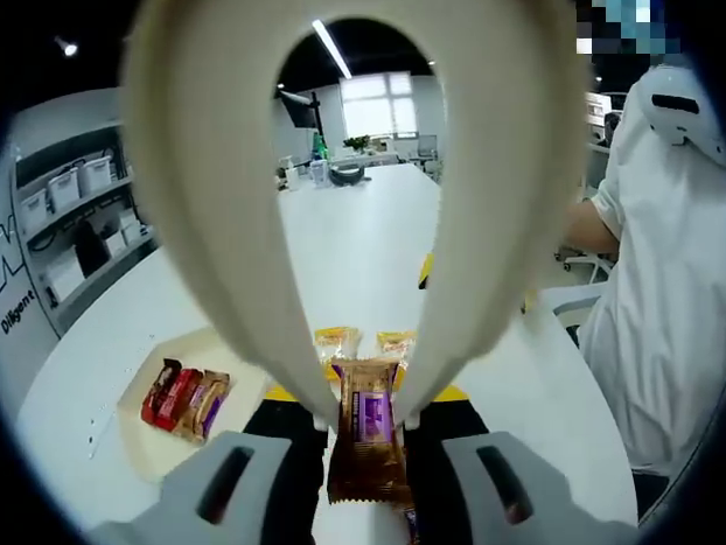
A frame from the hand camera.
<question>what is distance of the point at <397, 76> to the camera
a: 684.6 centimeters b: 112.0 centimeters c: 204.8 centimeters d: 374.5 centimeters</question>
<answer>d: 374.5 centimeters</answer>
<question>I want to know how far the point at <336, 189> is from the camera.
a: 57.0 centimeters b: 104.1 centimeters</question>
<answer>b: 104.1 centimeters</answer>
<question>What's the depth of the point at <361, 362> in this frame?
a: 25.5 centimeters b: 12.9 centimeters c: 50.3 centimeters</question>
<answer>b: 12.9 centimeters</answer>
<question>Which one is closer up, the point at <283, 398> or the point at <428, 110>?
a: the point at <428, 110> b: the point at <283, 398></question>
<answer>b: the point at <283, 398></answer>
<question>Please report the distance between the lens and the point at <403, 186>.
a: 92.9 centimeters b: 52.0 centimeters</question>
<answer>a: 92.9 centimeters</answer>
